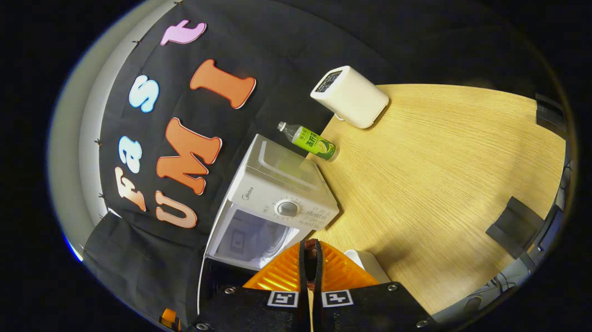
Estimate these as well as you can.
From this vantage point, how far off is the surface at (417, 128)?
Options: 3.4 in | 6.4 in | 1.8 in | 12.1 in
12.1 in
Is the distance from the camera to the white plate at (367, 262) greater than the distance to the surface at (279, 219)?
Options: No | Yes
No
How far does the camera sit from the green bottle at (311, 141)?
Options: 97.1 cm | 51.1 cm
51.1 cm
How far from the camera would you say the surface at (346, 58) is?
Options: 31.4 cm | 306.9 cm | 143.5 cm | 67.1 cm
67.1 cm
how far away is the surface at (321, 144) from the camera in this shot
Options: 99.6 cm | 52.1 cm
52.1 cm
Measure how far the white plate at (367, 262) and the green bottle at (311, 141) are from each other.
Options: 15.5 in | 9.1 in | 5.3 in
15.5 in
